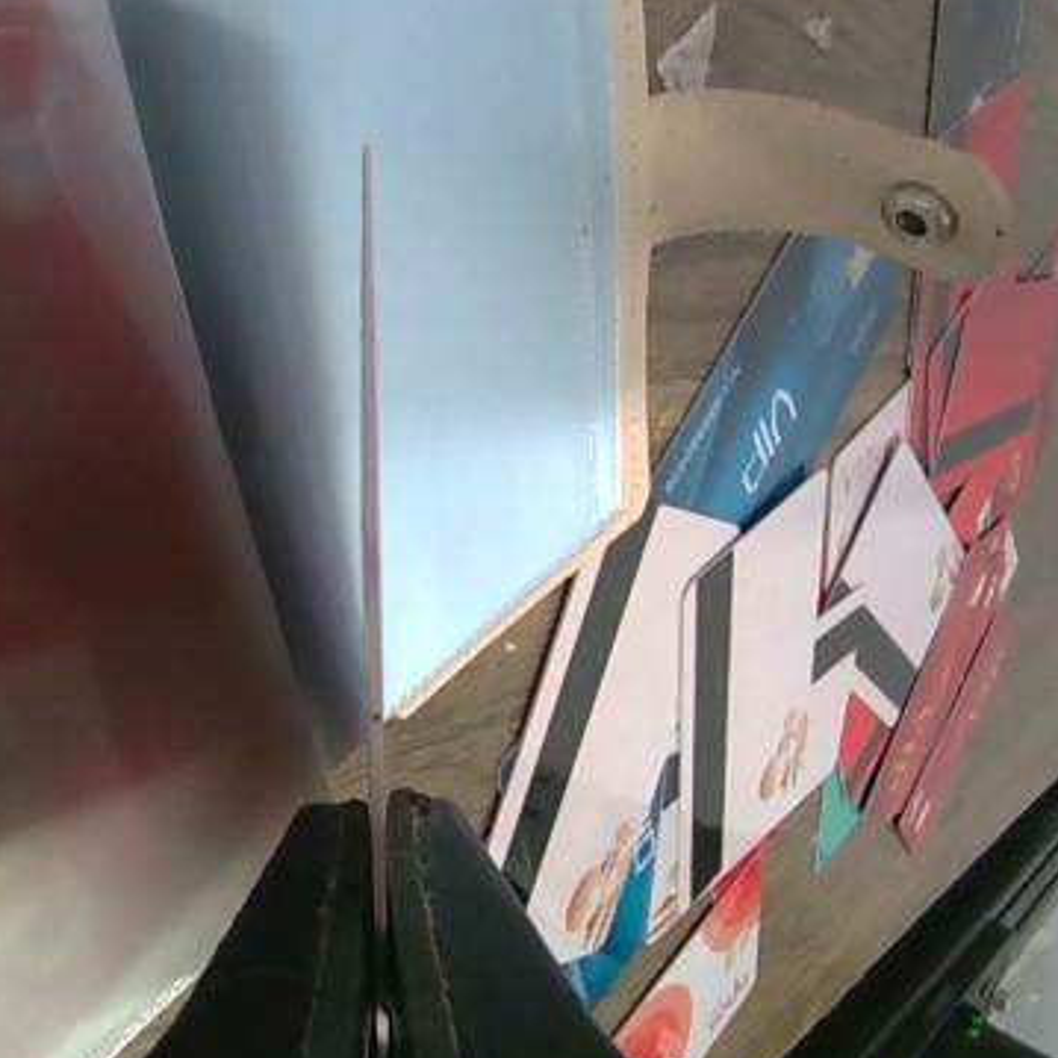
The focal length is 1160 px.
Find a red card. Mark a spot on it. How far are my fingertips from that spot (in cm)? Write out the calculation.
Where the fingertips would meet: pixel (378, 867), depth ~ 9.5 cm
Red card: pixel (985, 582), depth ~ 35.9 cm
Ahead = object depth - fingertip depth = 35.9 - 9.5 = 26.4 cm
Right of the fingertips ~ 19.2 cm
Down from the fingertips ~ 0.8 cm
Total distance = sqrt(ahead**2 + right**2 + down**2) = sqrt(26.4**2 + 19.2**2 + 0.8**2) = 32.7 cm
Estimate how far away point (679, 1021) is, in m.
0.27
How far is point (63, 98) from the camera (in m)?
0.09
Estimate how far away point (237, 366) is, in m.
0.11
